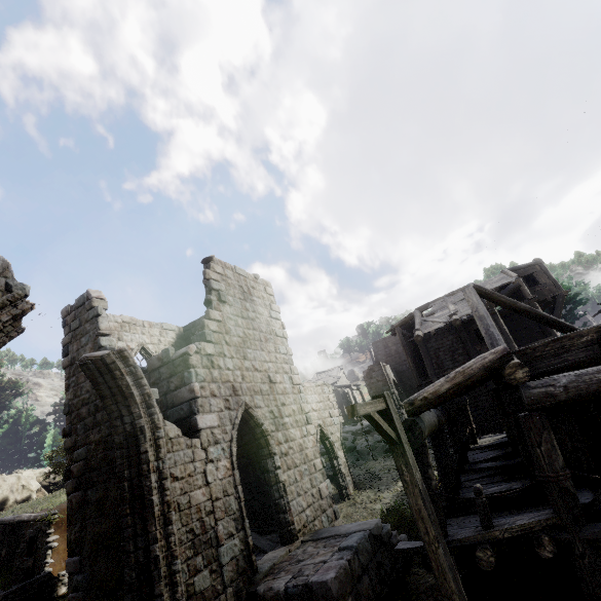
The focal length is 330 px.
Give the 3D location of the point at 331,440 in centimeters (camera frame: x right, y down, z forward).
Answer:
(153, 700, 1632)

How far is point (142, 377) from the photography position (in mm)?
7332

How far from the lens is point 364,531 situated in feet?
28.6

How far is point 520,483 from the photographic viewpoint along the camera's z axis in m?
7.96

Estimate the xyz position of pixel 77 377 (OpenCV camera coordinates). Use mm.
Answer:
(-7752, 2703, 11415)

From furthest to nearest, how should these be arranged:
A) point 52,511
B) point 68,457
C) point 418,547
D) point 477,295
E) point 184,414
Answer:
point 52,511 → point 477,295 → point 68,457 → point 184,414 → point 418,547

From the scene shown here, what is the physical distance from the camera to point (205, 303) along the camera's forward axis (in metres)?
11.2

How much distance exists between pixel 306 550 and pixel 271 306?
8820 millimetres

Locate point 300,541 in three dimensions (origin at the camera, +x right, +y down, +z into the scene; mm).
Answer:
(-1, 7020, 9462)

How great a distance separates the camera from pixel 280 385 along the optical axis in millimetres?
12516

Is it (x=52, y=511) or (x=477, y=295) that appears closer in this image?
(x=477, y=295)

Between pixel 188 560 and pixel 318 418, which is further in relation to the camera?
pixel 318 418

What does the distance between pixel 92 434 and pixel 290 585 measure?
744 cm

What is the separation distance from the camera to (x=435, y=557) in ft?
17.3

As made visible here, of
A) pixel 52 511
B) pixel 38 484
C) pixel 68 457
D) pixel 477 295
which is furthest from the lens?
pixel 38 484

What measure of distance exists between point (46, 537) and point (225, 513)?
12.3 meters

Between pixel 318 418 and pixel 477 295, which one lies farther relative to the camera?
pixel 318 418

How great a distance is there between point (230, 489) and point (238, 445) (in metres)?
6.14

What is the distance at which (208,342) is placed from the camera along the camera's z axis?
10046mm

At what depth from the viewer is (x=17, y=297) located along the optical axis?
5918 millimetres

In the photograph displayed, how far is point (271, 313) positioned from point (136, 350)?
20.2ft

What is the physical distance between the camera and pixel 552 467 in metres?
5.64

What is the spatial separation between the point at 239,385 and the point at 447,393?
6150mm
